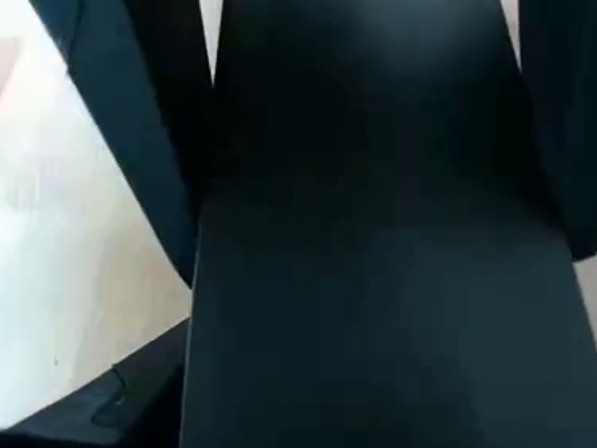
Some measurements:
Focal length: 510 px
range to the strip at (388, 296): 7.0 cm
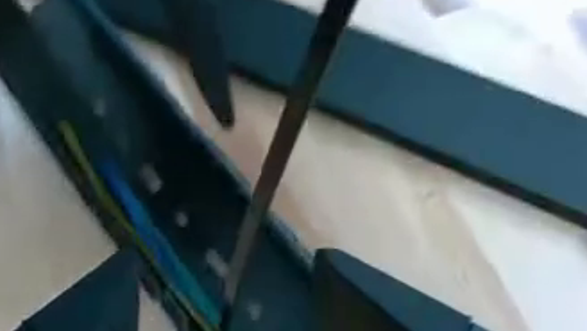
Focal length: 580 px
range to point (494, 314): 24.8 cm
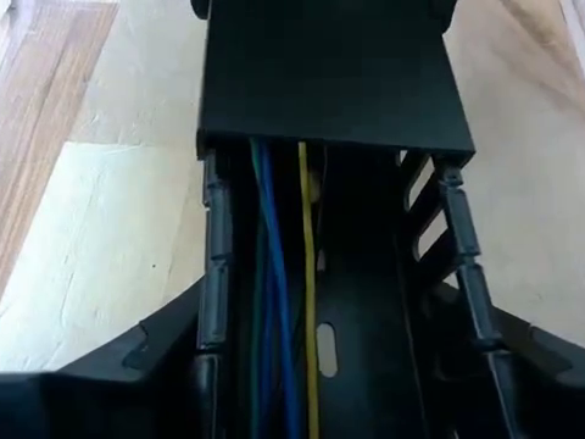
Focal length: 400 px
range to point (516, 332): 7.1 cm
